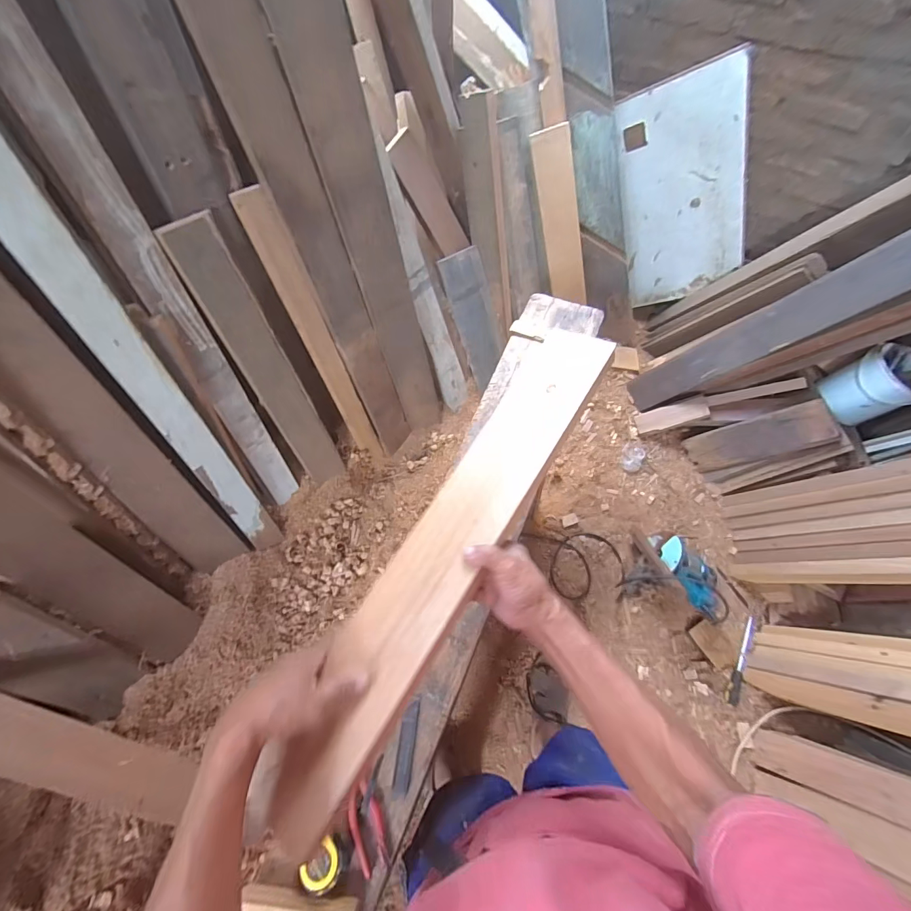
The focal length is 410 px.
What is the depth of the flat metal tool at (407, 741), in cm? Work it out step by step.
Edge pixels: (413, 701), (400, 796)
Real span across the line of sight ≈ 15.3 cm
Span in the image = √((413 - 400)² + (796 - 701)²) = 96 px
Depth = focal length · real span / span in the image = 410 · 15.3 / 96 = 65.3 cm
